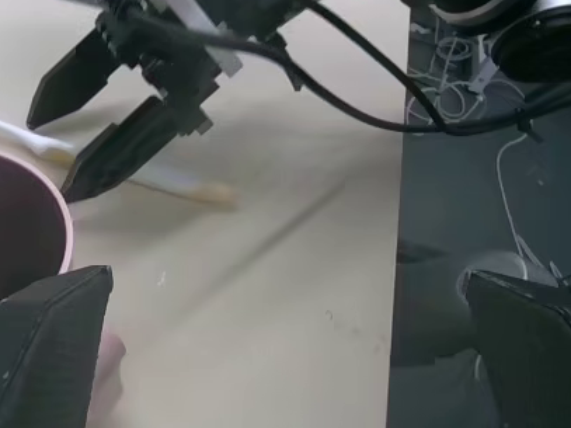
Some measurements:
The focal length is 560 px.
How far off is the point at (167, 122) from whoever took this picture (centimeters)? Just the number. 27.9
From this vantage point, how far off is the point at (173, 330) (centimeters)? Just the number. 27.3
Distance of the point at (488, 295) from the lens (centimeters)? Just the number. 9.8
What distance separates the point at (2, 132) from the camera (centimeters)? Just the number. 30.8
Where along the depth axis is the point at (163, 114), counting from the camera (centimeters)? Just the number. 27.6
For this image, determine the depth of the point at (219, 195). I need it in centimeters. Just the number. 31.9
